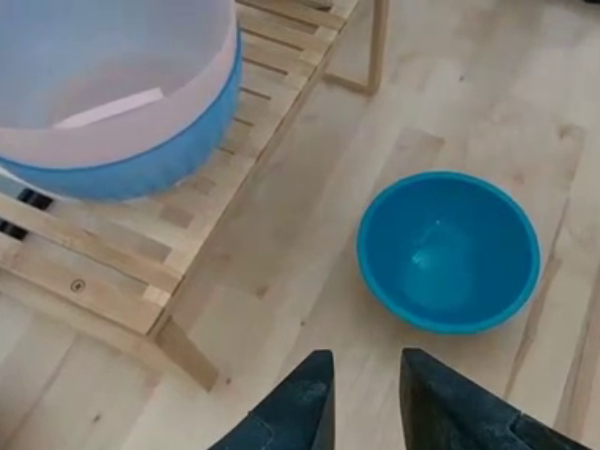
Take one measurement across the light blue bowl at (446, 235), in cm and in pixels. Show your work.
True span ≈ 15.3 cm
Edge pixels: (358, 252), (539, 252)
Apparent span = 539 - 358 = 181 px
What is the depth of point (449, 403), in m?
0.079
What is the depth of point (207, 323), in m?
0.476
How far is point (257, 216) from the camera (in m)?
0.521
